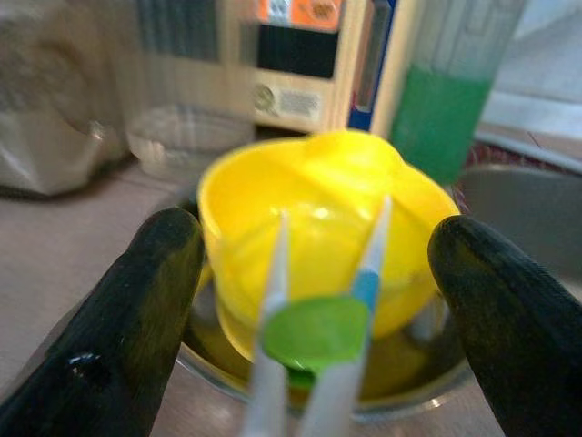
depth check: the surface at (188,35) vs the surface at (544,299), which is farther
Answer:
surface at (188,35)
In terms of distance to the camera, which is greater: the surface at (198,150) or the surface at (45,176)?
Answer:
surface at (198,150)
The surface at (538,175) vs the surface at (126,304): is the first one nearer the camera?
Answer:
no
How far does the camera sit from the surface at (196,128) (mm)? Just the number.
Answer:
249
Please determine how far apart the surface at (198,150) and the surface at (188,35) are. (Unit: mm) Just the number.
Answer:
70
